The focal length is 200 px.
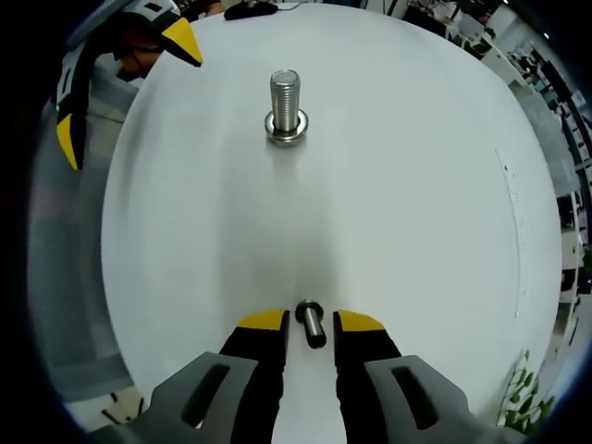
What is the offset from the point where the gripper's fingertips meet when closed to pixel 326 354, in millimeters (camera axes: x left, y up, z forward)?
(-15, -42, 10)

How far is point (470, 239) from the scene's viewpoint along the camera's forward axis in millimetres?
158

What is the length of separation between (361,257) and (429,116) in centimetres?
19.9

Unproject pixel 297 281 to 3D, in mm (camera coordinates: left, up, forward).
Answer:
(4, -41, 144)

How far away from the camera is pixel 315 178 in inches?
6.15

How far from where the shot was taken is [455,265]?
15.2 centimetres

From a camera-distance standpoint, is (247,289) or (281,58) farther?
(281,58)

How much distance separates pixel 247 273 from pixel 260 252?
0.02 meters

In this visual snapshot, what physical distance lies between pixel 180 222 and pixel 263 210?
74 millimetres

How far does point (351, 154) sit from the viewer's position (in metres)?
0.16

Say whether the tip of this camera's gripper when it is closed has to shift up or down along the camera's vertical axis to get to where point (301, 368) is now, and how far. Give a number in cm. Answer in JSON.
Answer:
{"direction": "down", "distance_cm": 5.6}

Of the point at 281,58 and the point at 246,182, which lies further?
the point at 281,58

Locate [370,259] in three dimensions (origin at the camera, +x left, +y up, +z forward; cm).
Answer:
(-5.4, -2.6, 14.9)

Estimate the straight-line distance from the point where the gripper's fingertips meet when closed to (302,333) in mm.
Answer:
25

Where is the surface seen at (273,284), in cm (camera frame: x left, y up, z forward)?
(2.2, -4.3, 14.2)

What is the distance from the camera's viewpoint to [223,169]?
154mm

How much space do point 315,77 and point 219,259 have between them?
0.21 metres

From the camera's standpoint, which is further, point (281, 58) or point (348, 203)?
point (281, 58)

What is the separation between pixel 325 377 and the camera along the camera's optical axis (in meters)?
0.13

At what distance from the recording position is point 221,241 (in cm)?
14.5

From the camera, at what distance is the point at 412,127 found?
172 millimetres

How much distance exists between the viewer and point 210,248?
0.14m

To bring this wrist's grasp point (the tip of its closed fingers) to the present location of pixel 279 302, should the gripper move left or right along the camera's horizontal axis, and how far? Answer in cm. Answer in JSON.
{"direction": "left", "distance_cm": 2.2}

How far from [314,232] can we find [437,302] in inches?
5.45

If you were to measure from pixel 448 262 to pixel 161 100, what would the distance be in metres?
0.38
